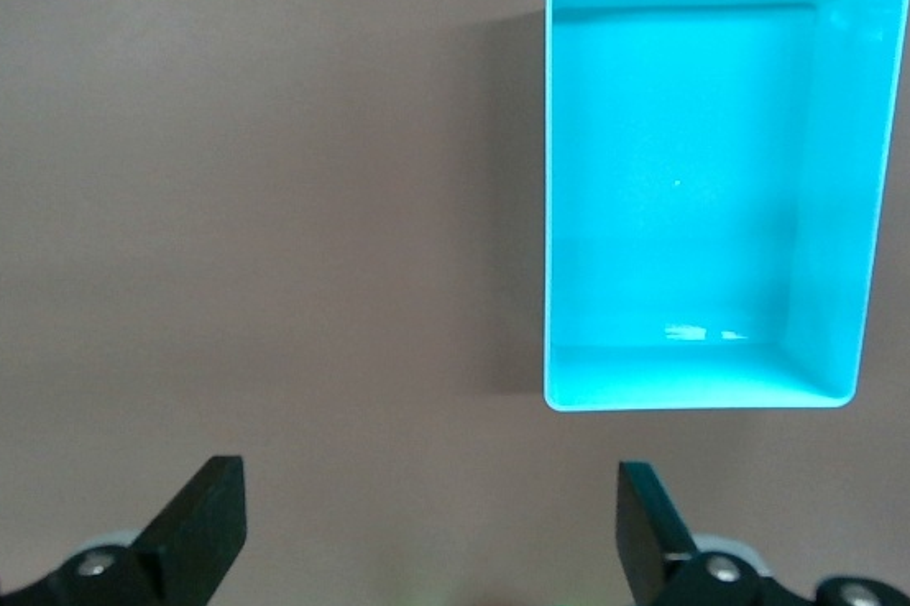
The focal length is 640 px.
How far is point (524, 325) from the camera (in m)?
0.591
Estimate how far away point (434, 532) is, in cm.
64.8
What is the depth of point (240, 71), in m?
0.540
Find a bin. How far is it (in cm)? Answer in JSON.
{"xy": [564, 189], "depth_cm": 55.8}
